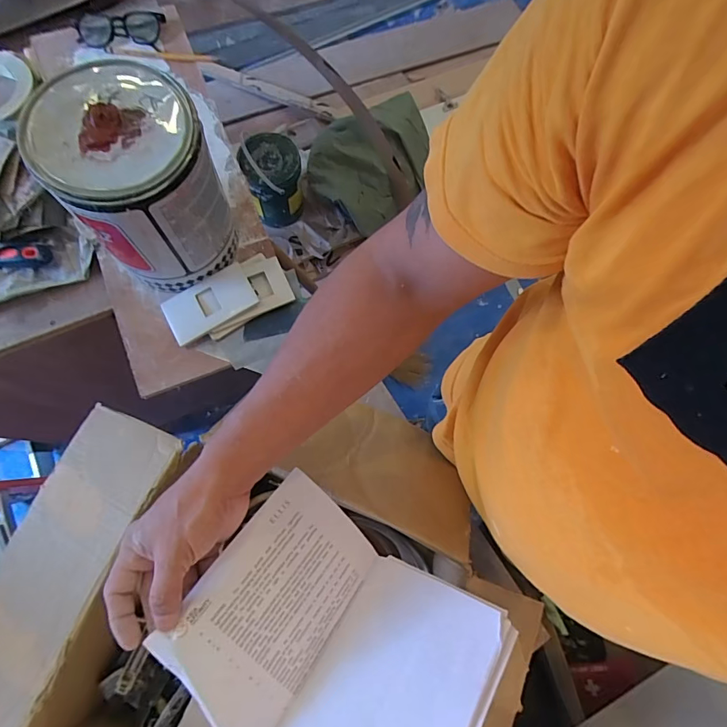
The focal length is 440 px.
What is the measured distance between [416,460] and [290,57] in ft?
6.018

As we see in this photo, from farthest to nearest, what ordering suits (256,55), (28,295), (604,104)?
(256,55) > (28,295) > (604,104)

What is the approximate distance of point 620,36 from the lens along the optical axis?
0.150 meters

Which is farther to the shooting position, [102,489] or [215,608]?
[102,489]

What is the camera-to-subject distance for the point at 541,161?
0.648ft

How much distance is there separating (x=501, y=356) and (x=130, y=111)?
421 mm

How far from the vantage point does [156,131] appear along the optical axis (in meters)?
0.420

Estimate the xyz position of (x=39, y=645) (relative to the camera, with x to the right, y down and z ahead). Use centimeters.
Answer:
(-33.8, 29.5, 46.1)

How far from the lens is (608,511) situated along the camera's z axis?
10.29 inches

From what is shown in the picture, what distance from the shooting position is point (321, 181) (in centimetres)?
125.3

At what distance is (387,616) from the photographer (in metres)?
0.427

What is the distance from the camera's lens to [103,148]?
0.416 metres

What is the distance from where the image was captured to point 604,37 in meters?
0.155

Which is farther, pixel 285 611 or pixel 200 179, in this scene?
pixel 200 179

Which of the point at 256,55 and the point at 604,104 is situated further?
the point at 256,55

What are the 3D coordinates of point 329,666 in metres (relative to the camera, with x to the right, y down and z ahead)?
(-0.031, 0.279, 0.406)

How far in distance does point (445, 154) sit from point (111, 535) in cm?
50.7

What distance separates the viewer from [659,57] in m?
0.144

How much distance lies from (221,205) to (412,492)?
16.13 inches

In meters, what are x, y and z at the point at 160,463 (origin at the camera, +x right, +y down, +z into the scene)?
(-0.235, 0.116, 0.510)

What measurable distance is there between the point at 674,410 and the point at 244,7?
85.01 inches

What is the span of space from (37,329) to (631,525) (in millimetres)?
707

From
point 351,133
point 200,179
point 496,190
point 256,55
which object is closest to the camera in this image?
point 496,190
